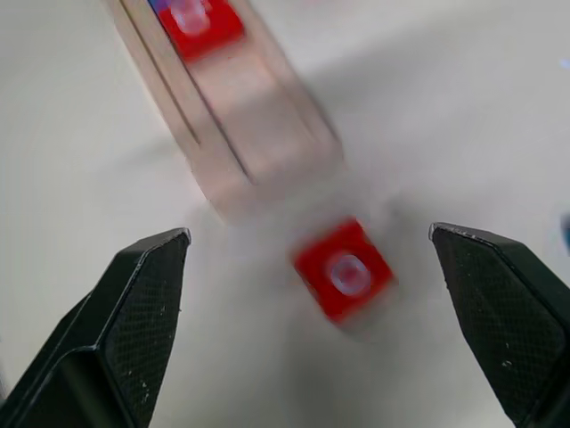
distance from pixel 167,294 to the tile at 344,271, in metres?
0.079
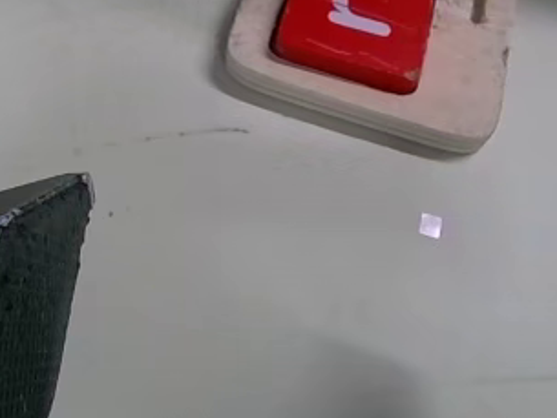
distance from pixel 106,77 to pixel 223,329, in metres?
0.061
